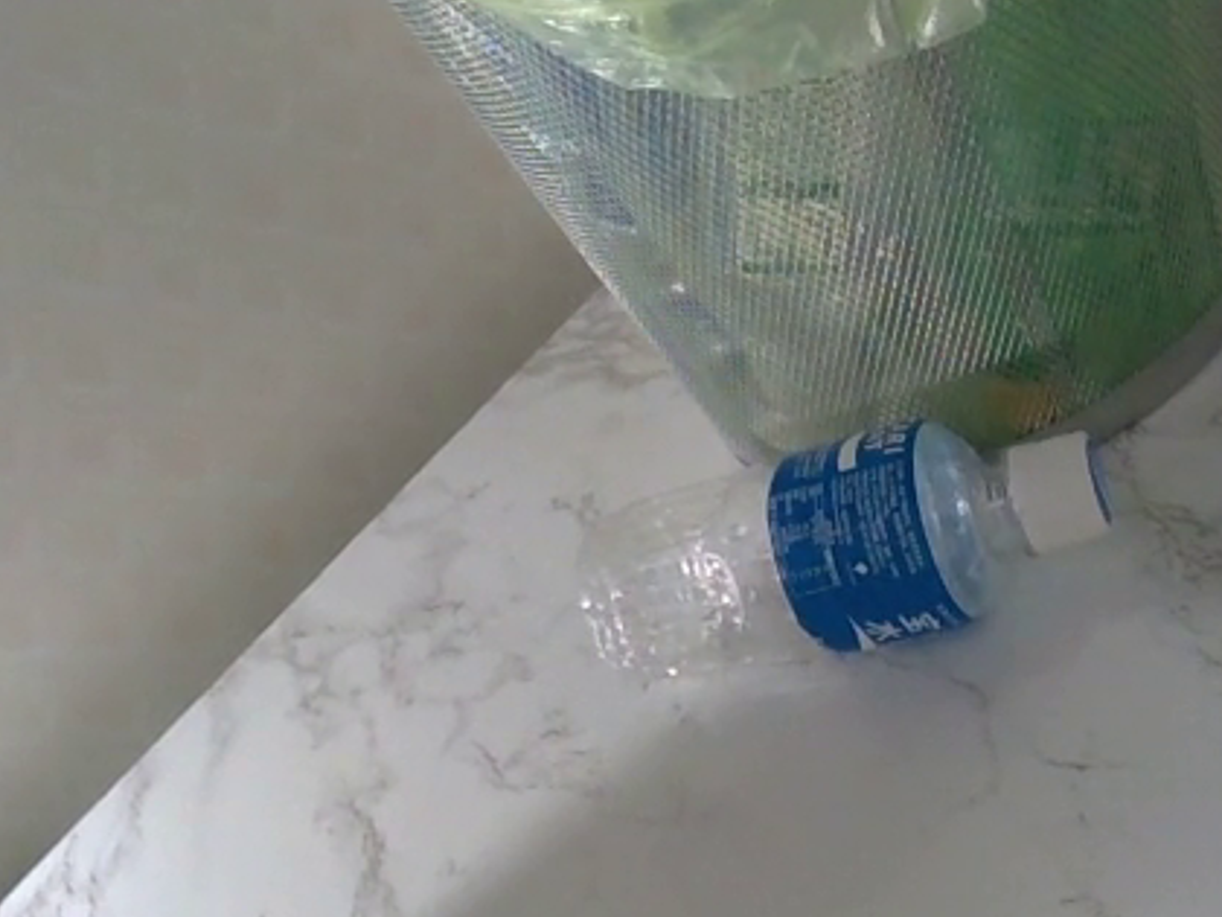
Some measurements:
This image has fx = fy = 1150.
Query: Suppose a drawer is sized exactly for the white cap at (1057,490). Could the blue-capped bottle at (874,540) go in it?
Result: No
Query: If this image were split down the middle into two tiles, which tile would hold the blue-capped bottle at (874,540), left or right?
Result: Right
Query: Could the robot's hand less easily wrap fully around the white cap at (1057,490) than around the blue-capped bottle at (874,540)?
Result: No
